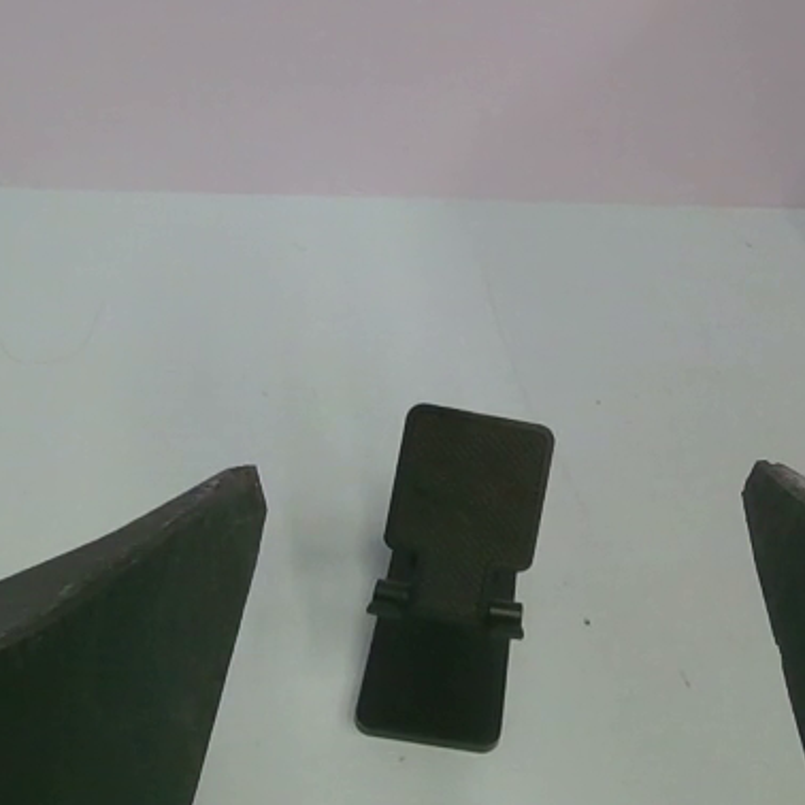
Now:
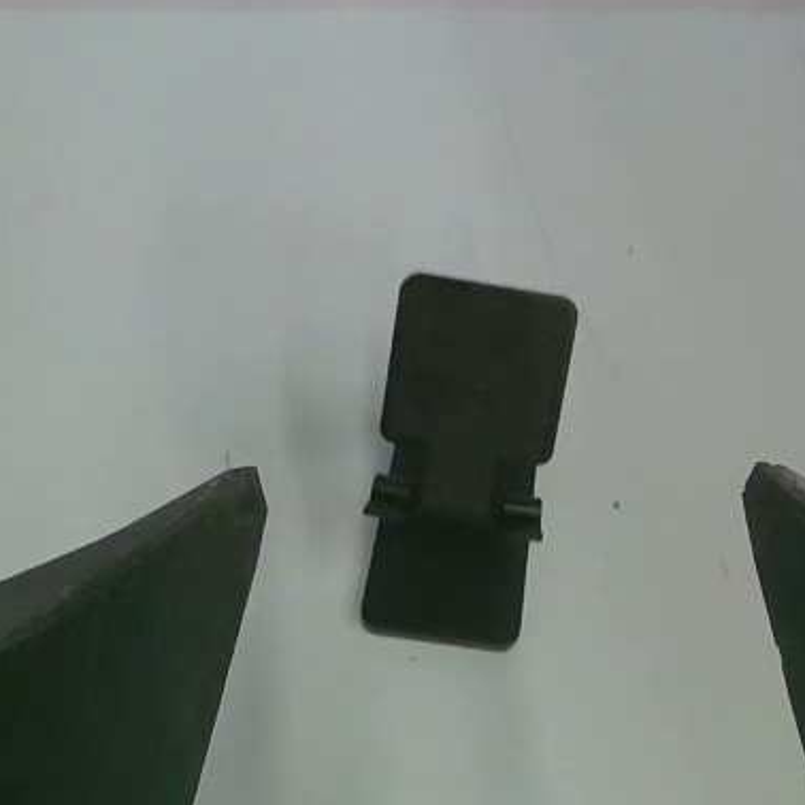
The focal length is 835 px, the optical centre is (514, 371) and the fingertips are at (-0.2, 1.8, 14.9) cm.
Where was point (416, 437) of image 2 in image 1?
[414, 546]
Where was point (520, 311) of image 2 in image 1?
[507, 438]
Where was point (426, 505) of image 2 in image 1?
[421, 606]
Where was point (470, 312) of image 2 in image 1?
[465, 437]
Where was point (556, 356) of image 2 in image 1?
[536, 477]
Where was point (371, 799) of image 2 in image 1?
out of view
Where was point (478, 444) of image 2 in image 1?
[468, 551]
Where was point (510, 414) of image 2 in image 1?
[496, 526]
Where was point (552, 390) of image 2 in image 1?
[532, 506]
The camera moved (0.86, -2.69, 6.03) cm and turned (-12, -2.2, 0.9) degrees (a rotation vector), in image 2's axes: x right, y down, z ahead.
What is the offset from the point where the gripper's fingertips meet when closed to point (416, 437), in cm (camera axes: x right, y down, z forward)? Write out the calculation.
Match in image 1: (414, 546)
Lens distortion: small
Corrected for the turn = (414, 546) rotated by (12, 2.2, -0.9) degrees = (450, 370)
Parallax in y = 370 - 437 = -67 px
Pixels from centre = 370 - 371 = -1 px
Depth = (focal length · move down - pixels from centre · move ahead) / parallax = (835 · (-2.69) - (-1) · 6.03) / (-67) = (-2246.15 - (-6.03)) / (-67) = -2240.12 / (-67) = 33.4 cm
Right of the camera = (x - centre x) · depth / focal length = (416 - 514) · 33.4 / 835 = -3.9 cm
Down from the camera = (y - centre y) · depth / focal length = (437 - 371) · 33.4 / 835 = 2.6 cm
Offset = (right, down, depth) - fingertips = (-3.9, 2.6, 33.4) - (-0.2, 1.8, 14.9) = (-3.7, 0.8, 18.5) cm
Would closing now pinch that exact spot? no
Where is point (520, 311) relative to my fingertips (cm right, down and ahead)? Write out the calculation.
Match in image 1: (507, 438)
Lens distortion: small
Corrected for the turn = (507, 438) rotated by (12, 2.2, -0.9) degrees = (539, 262)
Parallax in y = 262 - 311 = -49 px
Pixels from centre = 262 - 371 = -109 px
Depth = (focal length · move down - pixels from centre · move ahead) / parallax = (835 · (-2.69) - (-109) · 6.03) / (-49) = (-2246.15 - (-657.27)) / (-49) = -1588.88 / (-49) = 32.4 cm
Right of the camera = (x - centre x) · depth / focal length = (520 - 514) · 32.4 / 835 = 0.2 cm
Down from the camera = (y - centre y) · depth / focal length = (311 - 371) · 32.4 / 835 = -2.3 cm
Offset = (right, down, depth) - fingertips = (0.2, -2.3, 32.4) - (-0.2, 1.8, 14.9) = (0.4, -4.1, 17.5) cm
Would closing now pinch that exact spot? no
